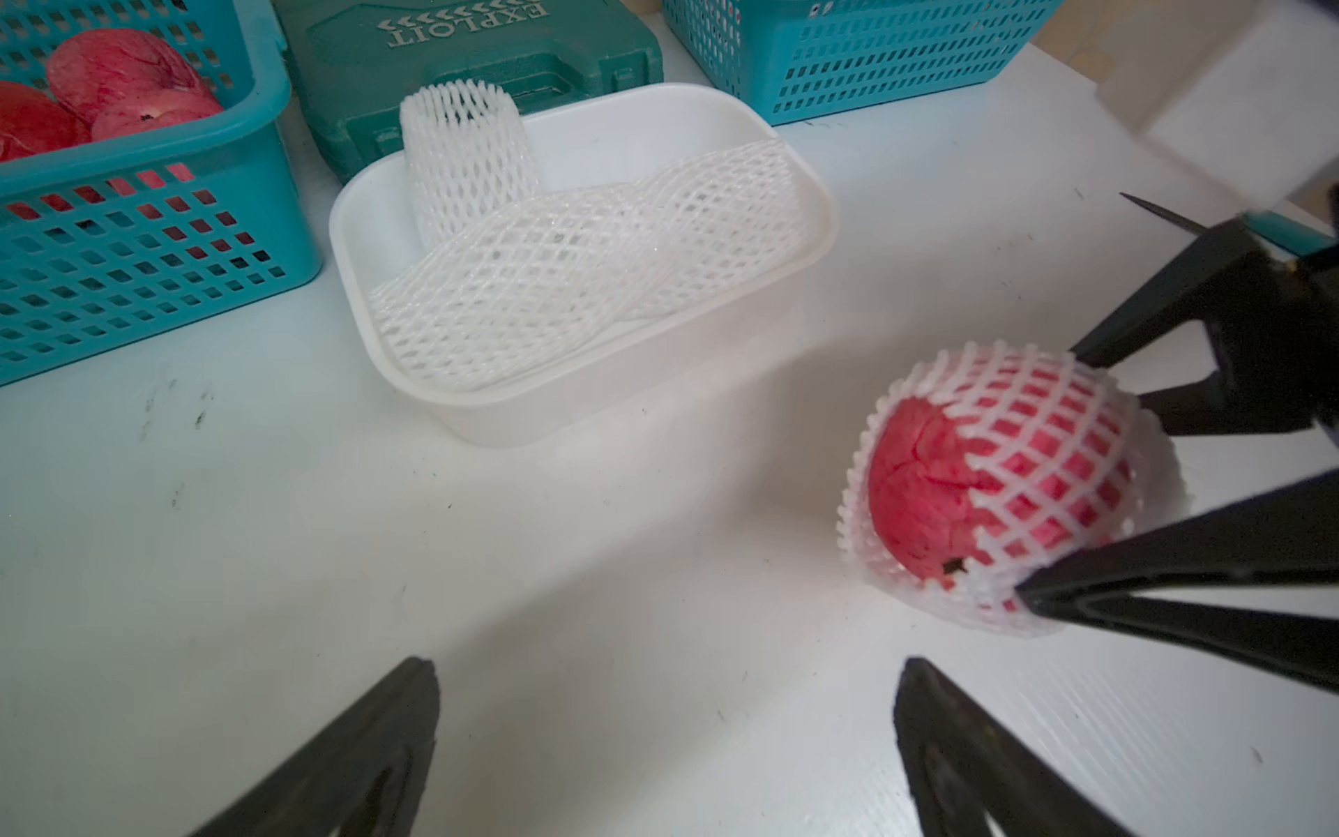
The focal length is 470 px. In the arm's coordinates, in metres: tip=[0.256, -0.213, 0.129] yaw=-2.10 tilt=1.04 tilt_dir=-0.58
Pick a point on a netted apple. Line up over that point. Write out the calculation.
Netted apple: at (919, 492)
Where the gripper would land: (642, 706)
Error right in the picture ~ 0.089 m
Error up in the picture ~ 0.056 m
Picture right, in the arm's axes = (cos(yaw), sin(yaw)) = (cos(-2.10), sin(-2.10)) = (-0.505, -0.863)
Picture up, in the arm's axes = (-sin(yaw), cos(yaw)) = (0.863, -0.505)
Move = error right * picture right + error up * picture up = 0.089 * (-0.505, -0.863) + 0.056 * (0.863, -0.505) = (0.003, -0.105) m
Target = tip + move = (0.256, -0.213) + (0.003, -0.105) = (0.259, -0.318) m
Distance to move = sqrt(0.003**2 + (-0.105)**2) = 0.105 m
Lined up already (within 0.02 m)? 0.105 >= 0.02, so no
